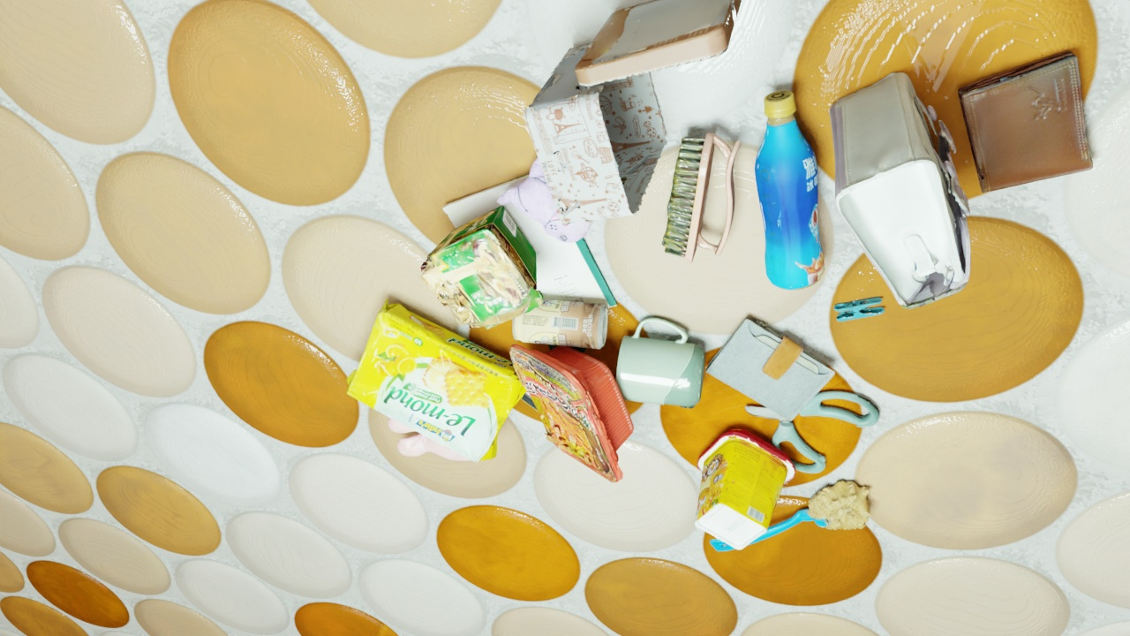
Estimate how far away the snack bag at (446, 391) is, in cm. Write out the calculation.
Edge pixels: (365, 347), (506, 419)
True span: about 22.5 cm
Apparent span = sqrt((506 - 365)^2 + (419 - 347)^2) = 158 px
Focal length: about 810 px
Depth = focal length * true span / apparent span = 810 * 22.5 / 158 = 115.3 cm
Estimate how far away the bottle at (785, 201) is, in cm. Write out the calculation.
Edge pixels: (781, 89), (794, 289)
True span: about 21.4 cm
Apparent span = sqrt((794 - 781)^2 + (289 - 89)^2) = 200 px
Depth = focal length * true span / apparent span = 810 * 21.4 / 200 = 86.7 cm
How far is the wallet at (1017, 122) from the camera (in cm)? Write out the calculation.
Edge pixels: (968, 136), (1084, 109)
True span: about 11.6 cm
Apparent span = sqrt((1084 - 968)^2 + (136 - 109)^2) = 119 px
Depth = focal length * true span / apparent span = 810 * 11.6 / 119 = 79.0 cm
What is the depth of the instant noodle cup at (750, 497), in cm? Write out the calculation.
Edge pixels: (764, 440), (709, 534)
True span: about 15.0 cm
Apparent span = sqrt((764 - 709)^2 + (534 - 440)^2) = 109 px
Depth = focal length * true span / apparent span = 810 * 15.0 / 109 = 111.5 cm
